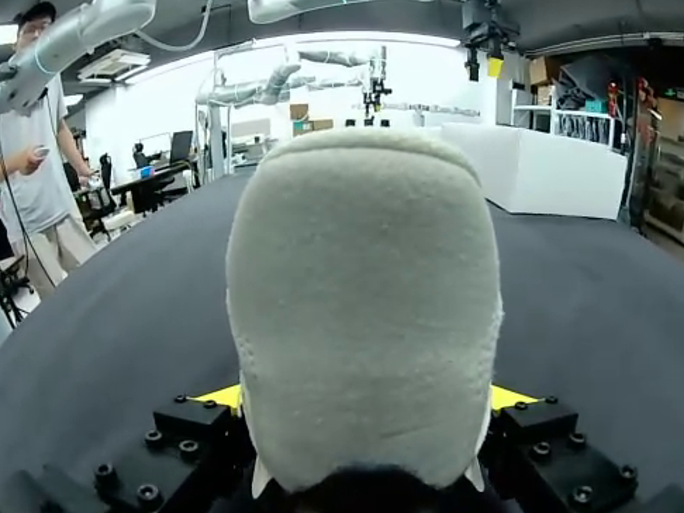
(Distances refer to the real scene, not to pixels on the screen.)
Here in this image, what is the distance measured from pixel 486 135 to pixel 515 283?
362mm

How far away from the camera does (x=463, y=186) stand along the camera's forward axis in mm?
57

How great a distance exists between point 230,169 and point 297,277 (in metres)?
2.353

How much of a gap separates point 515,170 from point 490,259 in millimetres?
428

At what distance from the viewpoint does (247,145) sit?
159.73 inches

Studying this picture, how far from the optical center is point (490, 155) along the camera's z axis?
18.14 inches

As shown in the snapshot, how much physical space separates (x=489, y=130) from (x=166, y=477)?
0.579 m

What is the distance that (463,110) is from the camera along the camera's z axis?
3493mm

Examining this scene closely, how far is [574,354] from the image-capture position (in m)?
0.139

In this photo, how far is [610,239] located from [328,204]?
1.634 ft

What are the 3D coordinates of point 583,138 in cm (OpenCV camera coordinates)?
(275.8, -146.3, 239.0)

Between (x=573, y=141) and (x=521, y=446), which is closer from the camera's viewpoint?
(x=521, y=446)

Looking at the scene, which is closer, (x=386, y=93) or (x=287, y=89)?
(x=386, y=93)

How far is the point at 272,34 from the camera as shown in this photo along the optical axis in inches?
140.51

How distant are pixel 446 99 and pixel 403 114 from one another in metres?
0.996

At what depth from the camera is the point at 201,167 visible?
6.689 ft

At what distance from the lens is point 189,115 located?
408.6 cm

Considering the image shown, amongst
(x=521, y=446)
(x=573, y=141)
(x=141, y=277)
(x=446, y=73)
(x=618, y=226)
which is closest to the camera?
(x=521, y=446)

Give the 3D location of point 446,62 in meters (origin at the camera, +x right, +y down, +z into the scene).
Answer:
(1.598, -3.182, 3.811)

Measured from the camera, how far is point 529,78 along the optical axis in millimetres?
3491

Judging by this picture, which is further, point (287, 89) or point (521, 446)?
point (287, 89)

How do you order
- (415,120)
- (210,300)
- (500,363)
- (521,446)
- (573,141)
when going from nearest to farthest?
1. (521,446)
2. (500,363)
3. (210,300)
4. (573,141)
5. (415,120)

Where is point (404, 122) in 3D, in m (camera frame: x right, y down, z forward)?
(0.844, -1.896, 3.799)
